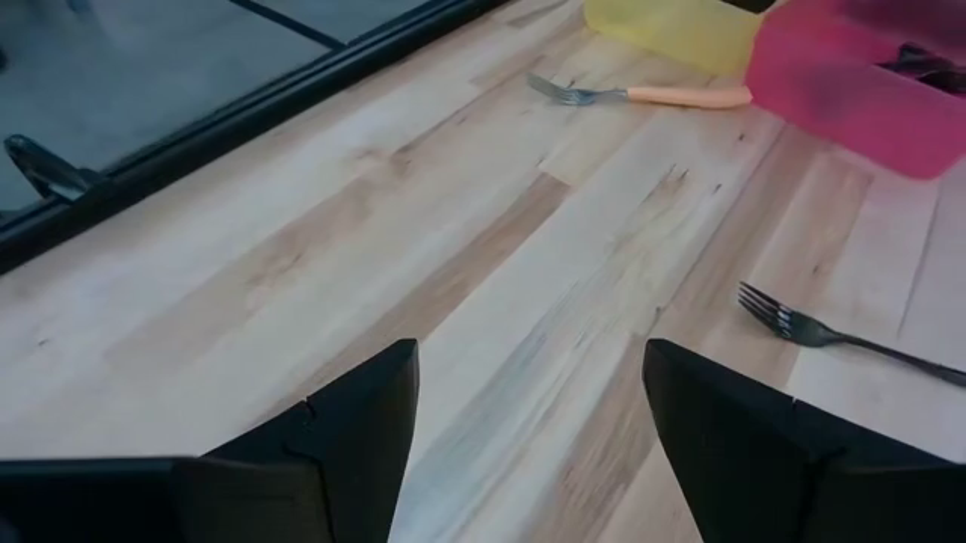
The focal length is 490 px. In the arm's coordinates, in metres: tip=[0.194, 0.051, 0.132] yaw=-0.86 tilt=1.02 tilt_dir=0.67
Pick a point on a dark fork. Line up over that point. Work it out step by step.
Dark fork: pixel (793, 325)
Where the gripper would land: (492, 516)
Gap right in the image ≈ 0.184 m
Gap up in the image ≈ 0.107 m
Image right, in the arm's axes = (cos(yaw), sin(yaw)) = (cos(-0.86), sin(-0.86)) = (0.652, -0.758)
Image up, in the arm's axes = (-sin(yaw), cos(yaw)) = (0.758, 0.652)
Move = gap right * image right + gap up * image up = 0.184 * (0.652, -0.758) + 0.107 * (0.758, 0.652) = (0.201, -0.070) m
Goal = tip + move = (0.194, 0.051) + (0.201, -0.070) = (0.395, -0.019) m
Distance to move = sqrt(0.201^2 + (-0.070)^2) = 0.213 m
Lined up before moving (within 0.02 m)? 0.213 >= 0.02, so no
